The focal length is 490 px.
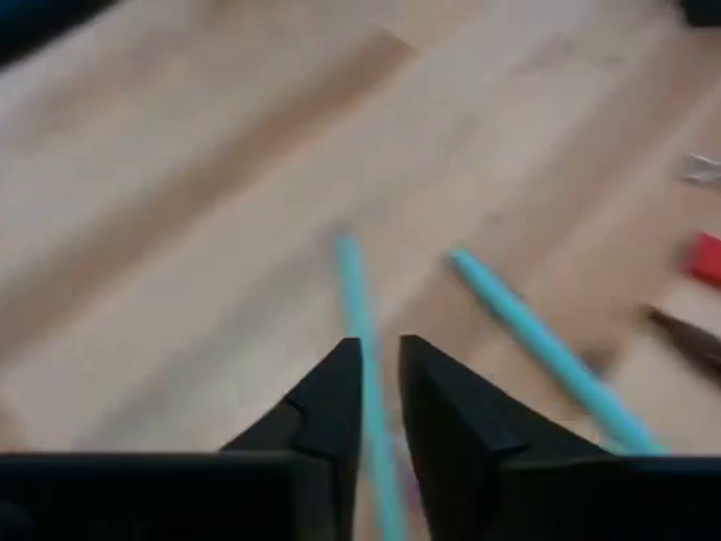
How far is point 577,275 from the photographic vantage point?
230 mm

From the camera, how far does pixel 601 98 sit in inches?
11.16

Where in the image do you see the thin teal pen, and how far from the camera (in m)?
[362,325], 0.214 m

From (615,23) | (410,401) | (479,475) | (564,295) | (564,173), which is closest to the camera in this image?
(479,475)

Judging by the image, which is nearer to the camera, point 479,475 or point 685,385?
point 479,475

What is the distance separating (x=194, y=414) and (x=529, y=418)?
0.520 ft

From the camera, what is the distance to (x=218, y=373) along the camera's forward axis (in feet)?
0.66

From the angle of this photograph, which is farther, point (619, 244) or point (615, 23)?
point (615, 23)

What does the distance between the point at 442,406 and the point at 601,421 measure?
0.16m

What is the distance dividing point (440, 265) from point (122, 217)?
156mm

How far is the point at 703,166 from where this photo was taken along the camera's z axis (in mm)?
264

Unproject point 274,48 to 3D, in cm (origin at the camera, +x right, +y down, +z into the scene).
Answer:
(-5.2, -13.3, 29.1)

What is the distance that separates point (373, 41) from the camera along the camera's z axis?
0.974ft

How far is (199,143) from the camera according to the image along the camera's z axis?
0.26 meters

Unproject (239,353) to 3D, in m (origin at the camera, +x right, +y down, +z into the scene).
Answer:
(-0.052, 0.036, 0.205)

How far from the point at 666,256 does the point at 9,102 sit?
0.35m

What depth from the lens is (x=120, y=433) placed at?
188 millimetres

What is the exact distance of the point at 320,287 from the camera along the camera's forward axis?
22.1 cm
